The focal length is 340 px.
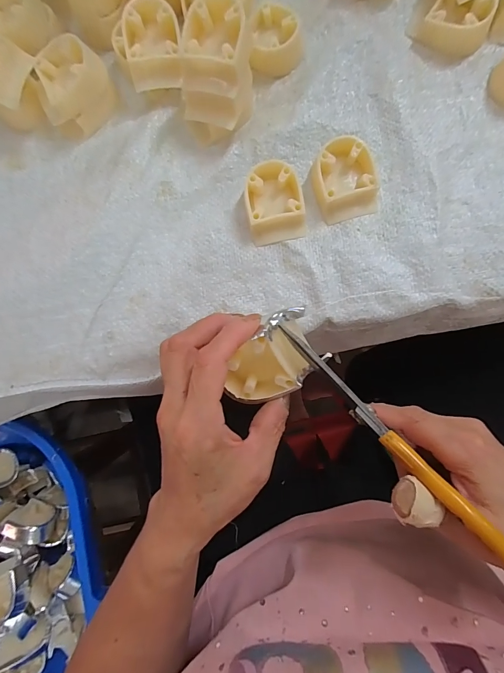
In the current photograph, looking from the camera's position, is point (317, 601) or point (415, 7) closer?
point (317, 601)

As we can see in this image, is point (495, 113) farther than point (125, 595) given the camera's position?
Yes

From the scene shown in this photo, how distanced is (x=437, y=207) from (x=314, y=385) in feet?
1.647

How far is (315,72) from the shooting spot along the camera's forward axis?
29.6cm

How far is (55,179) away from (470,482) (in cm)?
38.9

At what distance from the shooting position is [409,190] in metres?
0.280

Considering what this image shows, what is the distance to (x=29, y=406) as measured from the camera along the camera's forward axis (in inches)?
13.28

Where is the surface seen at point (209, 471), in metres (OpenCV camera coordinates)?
(-0.023, 0.073, 0.184)

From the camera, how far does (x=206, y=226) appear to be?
29.1 centimetres

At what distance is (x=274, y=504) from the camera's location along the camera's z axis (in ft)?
1.179

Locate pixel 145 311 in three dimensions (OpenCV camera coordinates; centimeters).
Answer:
(-9.0, -2.1, 28.5)

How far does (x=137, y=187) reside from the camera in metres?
0.287

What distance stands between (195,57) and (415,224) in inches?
8.29

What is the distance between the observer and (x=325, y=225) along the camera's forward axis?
11.20 inches

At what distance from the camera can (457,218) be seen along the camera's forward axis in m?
0.276

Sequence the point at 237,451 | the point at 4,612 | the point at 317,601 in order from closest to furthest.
the point at 237,451 < the point at 317,601 < the point at 4,612

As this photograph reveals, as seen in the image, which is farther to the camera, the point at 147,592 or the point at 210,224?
the point at 210,224

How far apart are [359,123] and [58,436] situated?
3.560 ft

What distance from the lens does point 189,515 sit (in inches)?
7.51

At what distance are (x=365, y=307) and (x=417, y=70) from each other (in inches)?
8.34

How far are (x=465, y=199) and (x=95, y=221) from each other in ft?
1.010

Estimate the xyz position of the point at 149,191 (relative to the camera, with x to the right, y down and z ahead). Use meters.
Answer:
(-0.087, -0.124, 0.288)

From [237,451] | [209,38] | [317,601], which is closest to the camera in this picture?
[237,451]
